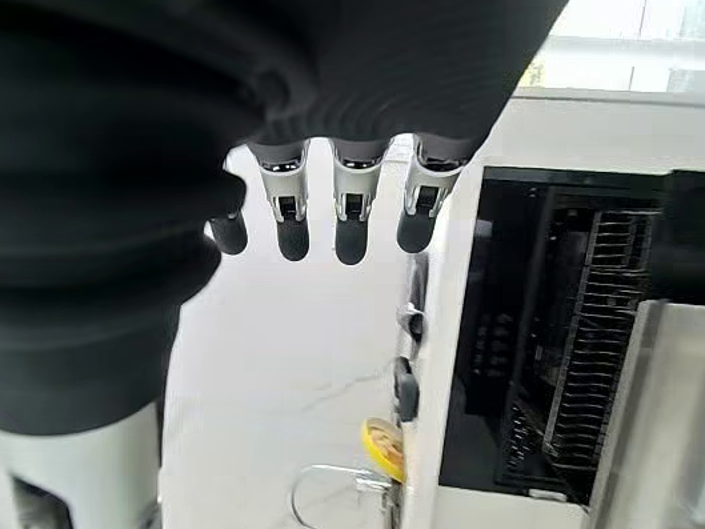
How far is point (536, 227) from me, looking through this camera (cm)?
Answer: That's 66.4 centimeters.
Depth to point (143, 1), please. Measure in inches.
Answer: Looks like 2.1 inches.
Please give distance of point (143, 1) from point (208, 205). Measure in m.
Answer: Around 0.027 meters, point to point.
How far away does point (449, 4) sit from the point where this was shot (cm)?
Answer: I'd say 7.1 centimeters.
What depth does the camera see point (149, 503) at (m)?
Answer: About 0.070 meters.
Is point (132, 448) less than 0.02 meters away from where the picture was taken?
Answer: no
